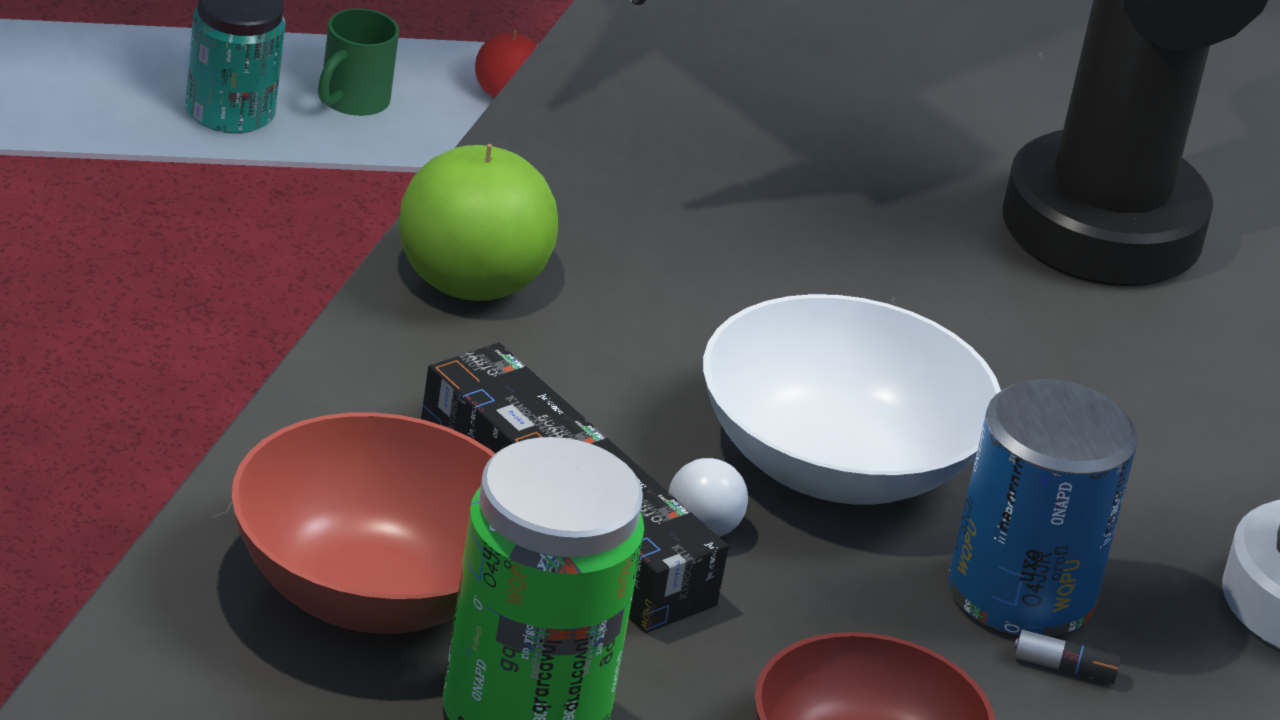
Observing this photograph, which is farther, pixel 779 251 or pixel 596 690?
pixel 779 251

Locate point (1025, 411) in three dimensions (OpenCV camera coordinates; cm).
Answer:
(18.6, 2.5, 208.9)

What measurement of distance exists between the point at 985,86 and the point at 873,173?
131mm

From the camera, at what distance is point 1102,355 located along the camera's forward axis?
2.33m

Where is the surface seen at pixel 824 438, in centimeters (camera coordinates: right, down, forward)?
(9.5, 4.0, 223.0)

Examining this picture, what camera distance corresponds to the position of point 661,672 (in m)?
2.06

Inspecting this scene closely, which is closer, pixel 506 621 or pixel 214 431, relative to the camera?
pixel 506 621

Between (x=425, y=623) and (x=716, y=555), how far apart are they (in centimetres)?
15.3

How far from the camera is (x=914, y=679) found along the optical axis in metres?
2.06

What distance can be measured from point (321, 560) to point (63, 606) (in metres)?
1.41

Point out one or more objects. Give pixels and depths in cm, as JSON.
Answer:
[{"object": "can", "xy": [1042, 507], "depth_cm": 207.3}]

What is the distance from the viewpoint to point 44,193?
3936mm

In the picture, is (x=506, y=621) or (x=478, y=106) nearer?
(x=506, y=621)

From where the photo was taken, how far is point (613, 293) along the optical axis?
7.602 ft

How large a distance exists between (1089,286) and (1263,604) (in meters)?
0.30

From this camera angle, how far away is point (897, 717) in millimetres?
2052

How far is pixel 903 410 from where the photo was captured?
224.9cm

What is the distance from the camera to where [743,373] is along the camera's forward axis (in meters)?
2.23
